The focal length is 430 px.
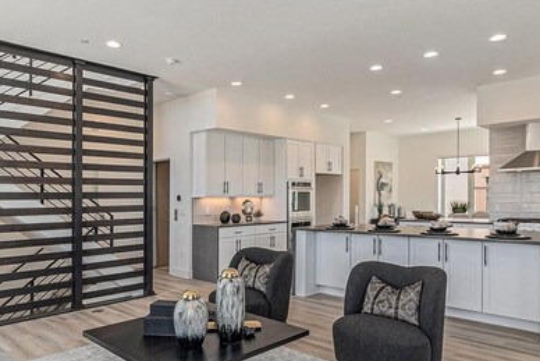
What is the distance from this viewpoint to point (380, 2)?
12.2 ft

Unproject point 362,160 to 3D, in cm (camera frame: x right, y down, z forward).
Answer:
(222, -44, 1062)

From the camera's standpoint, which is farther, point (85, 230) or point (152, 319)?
point (85, 230)

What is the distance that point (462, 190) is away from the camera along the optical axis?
1066 centimetres

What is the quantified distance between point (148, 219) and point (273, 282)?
2.56 metres

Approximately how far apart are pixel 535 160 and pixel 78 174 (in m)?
6.24

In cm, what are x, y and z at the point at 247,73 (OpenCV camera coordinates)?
(-31, -138, 566)

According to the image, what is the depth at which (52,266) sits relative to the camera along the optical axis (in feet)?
15.4

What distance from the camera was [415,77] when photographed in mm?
5985

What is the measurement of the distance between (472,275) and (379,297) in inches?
66.9

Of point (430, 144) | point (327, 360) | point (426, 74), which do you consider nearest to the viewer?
point (327, 360)

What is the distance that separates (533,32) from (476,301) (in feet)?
8.87

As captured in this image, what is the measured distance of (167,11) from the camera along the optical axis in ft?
12.5

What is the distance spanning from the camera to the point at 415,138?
11.4 metres

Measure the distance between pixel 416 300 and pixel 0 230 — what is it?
162 inches

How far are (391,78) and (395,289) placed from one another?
12.1 feet

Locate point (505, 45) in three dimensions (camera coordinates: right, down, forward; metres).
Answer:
(2.48, -1.41, 4.81)

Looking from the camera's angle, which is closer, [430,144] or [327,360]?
[327,360]

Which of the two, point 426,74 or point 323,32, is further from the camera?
point 426,74

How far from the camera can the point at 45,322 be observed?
4.32 metres

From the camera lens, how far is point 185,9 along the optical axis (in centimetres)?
378

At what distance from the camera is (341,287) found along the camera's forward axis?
534 centimetres

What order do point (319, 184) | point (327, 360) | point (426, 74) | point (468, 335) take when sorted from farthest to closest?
point (319, 184) → point (426, 74) → point (468, 335) → point (327, 360)
